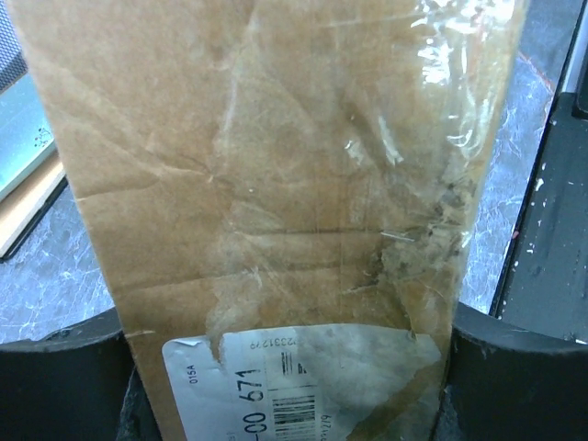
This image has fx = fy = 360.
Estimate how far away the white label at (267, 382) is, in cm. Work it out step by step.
Real size ≈ 5.4 cm
Opposite edges: (170, 382), (407, 382)
Apparent size = 407 - 170 = 237 px
Distance from the camera = focal length * real size / apparent size = 360 * 5.4 / 237 = 8.2 cm
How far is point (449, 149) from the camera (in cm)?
6.4
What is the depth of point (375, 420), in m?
0.09
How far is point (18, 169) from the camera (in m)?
0.39
